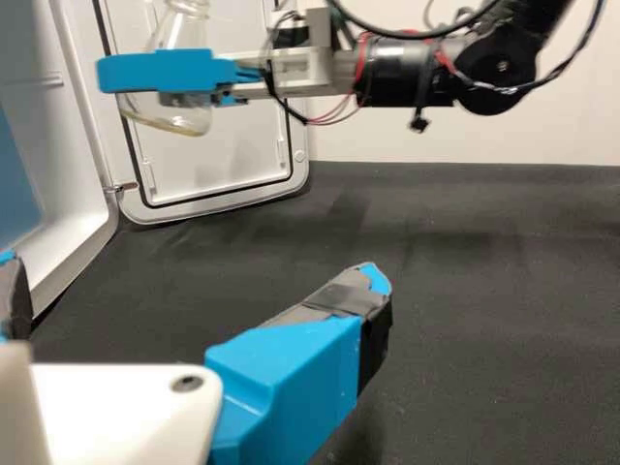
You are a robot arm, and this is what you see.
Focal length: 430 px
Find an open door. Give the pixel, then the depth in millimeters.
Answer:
(224,145), 587 mm
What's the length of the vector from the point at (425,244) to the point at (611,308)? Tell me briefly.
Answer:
~176 mm
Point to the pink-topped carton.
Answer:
I can't tell, because I don't see any pink-topped carton.
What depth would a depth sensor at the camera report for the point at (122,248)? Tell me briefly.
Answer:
Somewhere near 524 mm.
